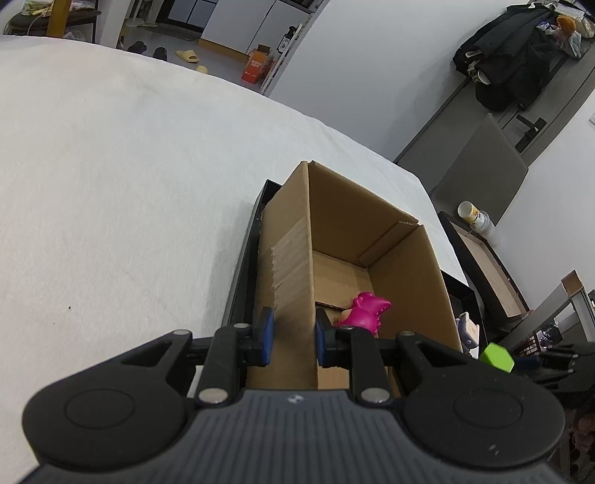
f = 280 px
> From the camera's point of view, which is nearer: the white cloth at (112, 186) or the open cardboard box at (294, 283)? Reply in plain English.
The open cardboard box sits closer.
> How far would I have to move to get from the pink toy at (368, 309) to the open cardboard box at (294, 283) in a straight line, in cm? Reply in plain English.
12.0 centimeters or so.
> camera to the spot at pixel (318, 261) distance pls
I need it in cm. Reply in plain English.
Around 30.2 centimeters.
